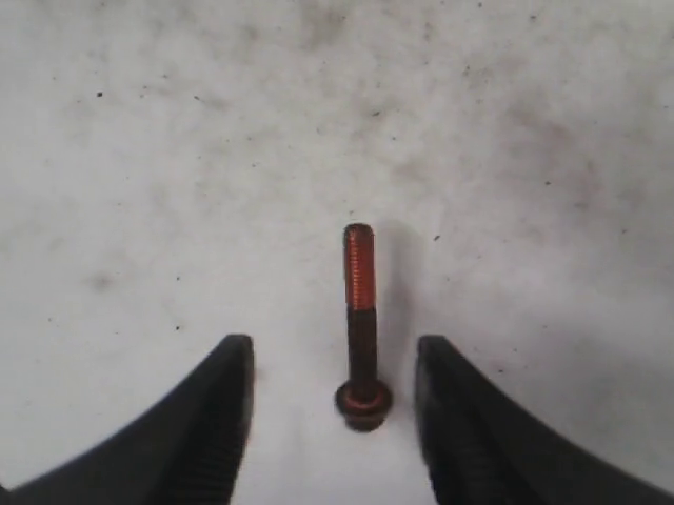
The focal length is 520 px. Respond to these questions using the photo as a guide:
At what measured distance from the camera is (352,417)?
180mm

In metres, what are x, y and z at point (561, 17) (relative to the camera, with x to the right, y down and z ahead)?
(0.066, -0.063, 0.154)

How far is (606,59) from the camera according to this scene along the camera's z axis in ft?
0.50

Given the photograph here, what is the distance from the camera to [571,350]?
166 millimetres

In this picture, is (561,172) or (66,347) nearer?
(561,172)

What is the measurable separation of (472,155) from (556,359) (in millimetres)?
72

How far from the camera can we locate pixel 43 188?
21.1 cm

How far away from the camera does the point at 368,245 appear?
0.17 m

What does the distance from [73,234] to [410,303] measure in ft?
0.45

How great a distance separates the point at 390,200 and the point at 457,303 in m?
0.04

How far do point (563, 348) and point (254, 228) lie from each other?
4.45 inches

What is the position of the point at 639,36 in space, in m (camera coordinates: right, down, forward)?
(0.087, -0.056, 0.149)

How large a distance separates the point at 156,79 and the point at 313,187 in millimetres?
72

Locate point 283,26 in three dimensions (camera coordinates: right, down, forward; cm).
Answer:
(-1.9, -6.9, 17.6)

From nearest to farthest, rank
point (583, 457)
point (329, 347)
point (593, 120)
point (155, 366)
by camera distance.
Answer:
point (583, 457) < point (593, 120) < point (329, 347) < point (155, 366)

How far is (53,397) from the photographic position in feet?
0.74

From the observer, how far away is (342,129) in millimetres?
176

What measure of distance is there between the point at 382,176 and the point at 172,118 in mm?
82

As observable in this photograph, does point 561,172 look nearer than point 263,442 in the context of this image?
Yes

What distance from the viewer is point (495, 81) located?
16.1cm

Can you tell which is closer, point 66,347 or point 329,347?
point 329,347

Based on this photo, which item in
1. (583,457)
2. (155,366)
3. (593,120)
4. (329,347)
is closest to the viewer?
(583,457)

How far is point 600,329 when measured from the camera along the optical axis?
0.16 metres
